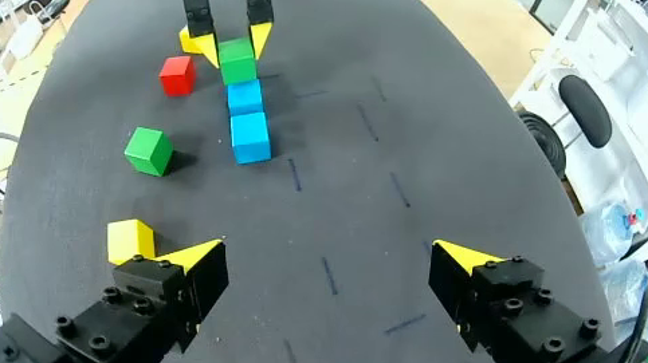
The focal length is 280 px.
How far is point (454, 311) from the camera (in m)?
0.078
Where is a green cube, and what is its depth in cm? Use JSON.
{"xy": [149, 148], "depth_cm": 19.8}
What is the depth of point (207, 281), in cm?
8.4
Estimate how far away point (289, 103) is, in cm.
28.1
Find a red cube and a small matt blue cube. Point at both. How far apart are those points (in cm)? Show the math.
Red cube: pixel (179, 74), depth ≈ 24.7 cm
Small matt blue cube: pixel (251, 141), depth ≈ 21.6 cm
Offset across the image ≈ 11.5 cm
Depth offset = 24.7 − 21.6 = 3.1 cm
Straight-line distance = √(offset across the image² + depth offset²) = √(11.5² + 3.1²) = 11.9 cm
